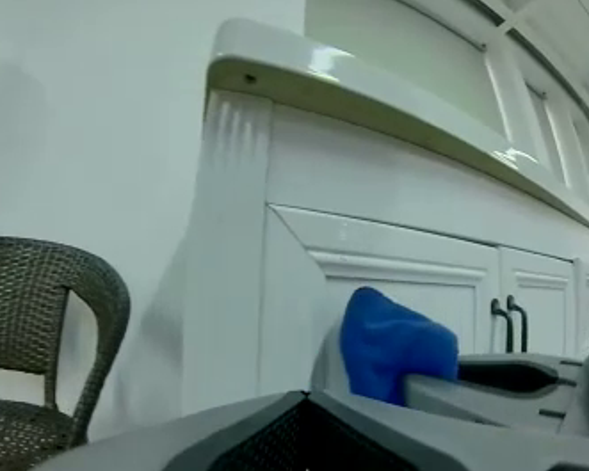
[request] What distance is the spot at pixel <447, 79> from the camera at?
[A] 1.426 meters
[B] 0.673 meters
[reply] [A] 1.426 meters
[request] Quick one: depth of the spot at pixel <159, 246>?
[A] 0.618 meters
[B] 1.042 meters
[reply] [A] 0.618 meters
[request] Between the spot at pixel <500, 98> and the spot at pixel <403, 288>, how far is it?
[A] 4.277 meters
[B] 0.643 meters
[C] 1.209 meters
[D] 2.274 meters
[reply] [D] 2.274 meters
